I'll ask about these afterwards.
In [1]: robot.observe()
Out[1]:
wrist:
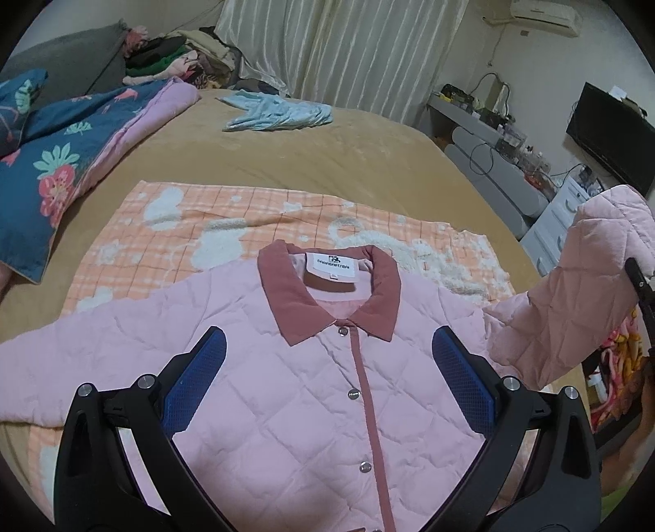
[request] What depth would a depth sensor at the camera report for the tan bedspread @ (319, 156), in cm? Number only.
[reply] 75.1
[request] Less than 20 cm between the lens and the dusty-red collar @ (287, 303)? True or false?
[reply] false
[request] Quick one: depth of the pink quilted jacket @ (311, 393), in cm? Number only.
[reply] 27.6
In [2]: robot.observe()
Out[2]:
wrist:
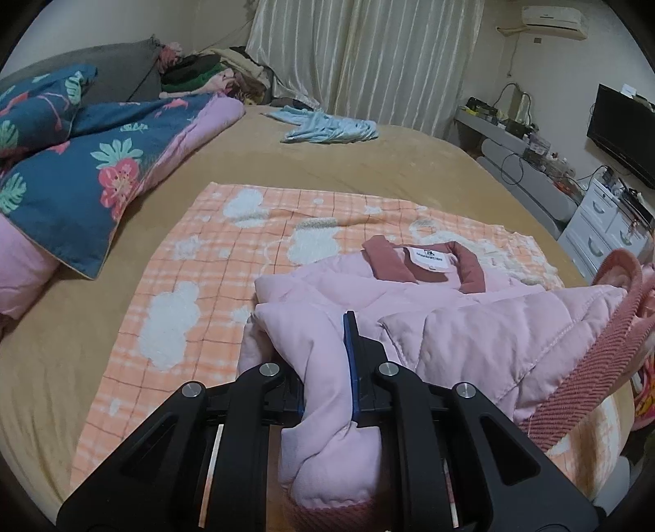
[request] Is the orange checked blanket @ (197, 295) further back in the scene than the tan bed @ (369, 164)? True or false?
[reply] false
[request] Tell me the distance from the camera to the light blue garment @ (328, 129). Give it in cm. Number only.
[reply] 91.5
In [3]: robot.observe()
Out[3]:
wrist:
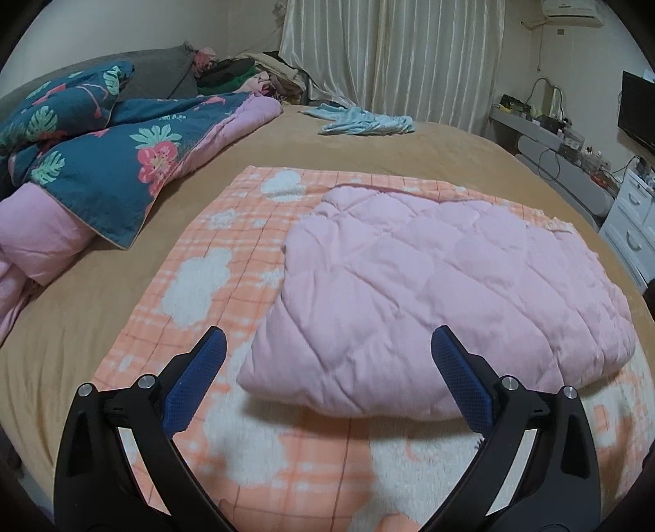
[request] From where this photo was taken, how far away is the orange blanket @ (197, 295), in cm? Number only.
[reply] 29.7
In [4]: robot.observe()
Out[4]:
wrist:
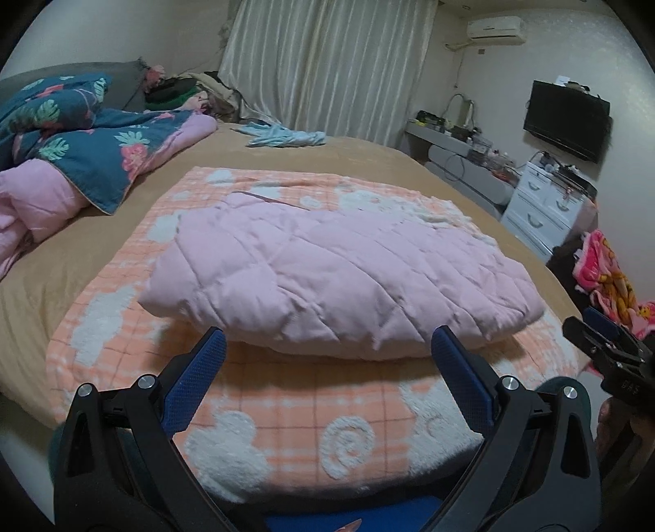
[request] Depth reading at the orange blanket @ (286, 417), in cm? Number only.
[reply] 22.7
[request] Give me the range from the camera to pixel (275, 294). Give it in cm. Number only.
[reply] 22.7
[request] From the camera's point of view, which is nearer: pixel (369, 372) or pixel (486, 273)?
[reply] pixel (369, 372)
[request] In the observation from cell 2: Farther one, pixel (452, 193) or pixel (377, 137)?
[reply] pixel (377, 137)
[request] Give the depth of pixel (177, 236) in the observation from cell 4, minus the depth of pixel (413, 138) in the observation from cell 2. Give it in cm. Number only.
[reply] -102.7
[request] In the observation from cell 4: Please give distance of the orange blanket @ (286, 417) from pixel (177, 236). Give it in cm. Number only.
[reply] 22.0
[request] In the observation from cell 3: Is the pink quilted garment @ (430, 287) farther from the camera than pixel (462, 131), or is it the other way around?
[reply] pixel (462, 131)
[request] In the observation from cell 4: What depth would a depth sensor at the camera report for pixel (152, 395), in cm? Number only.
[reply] 5.7
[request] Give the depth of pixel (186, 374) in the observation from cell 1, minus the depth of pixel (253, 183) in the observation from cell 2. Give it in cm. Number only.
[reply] -52.2
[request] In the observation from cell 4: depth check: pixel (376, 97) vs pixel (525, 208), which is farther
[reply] pixel (376, 97)
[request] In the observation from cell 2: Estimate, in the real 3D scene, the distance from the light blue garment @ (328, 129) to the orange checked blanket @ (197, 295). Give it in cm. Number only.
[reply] 84.0
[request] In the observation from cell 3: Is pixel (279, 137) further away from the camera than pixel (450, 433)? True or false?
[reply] true
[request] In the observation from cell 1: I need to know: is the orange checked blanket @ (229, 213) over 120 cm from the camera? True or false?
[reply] false
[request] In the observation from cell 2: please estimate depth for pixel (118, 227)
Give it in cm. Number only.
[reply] 40.9
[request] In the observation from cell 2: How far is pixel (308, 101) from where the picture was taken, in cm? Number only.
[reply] 201.6
